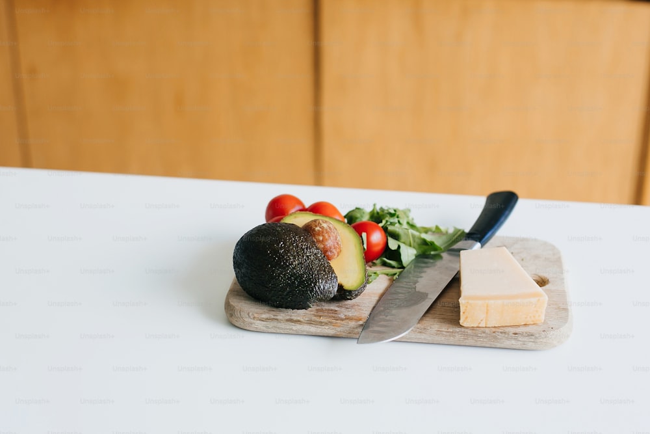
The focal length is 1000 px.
<question>how long is the cherry tomato @ <371, 239>
Tell me briefly.</question>
<answer>close to 0.039 m</answer>
<question>Hey, how wide's the parmesan cheese wedge? Tell me briefly.</question>
<answer>Something like 0.088 m.</answer>
<question>What's the actual width across the knife? Tell me briefly.</question>
<answer>Just about 0.039 m.</answer>
<question>Please tell me the depth of the cherry tomato @ <371, 239> as seen from the camera. Tell me briefly.</question>
<answer>Estimated at 0.992 m.</answer>
<question>Say which is nearer to the lens: the green leafy greens or the parmesan cheese wedge. Tell me briefly.</question>
<answer>Closer: the parmesan cheese wedge</answer>
<question>What depth would a depth sensor at the camera report for the halved avocado @ <346, 257>? Tell me briefly.</question>
<answer>Roughly 0.931 m.</answer>
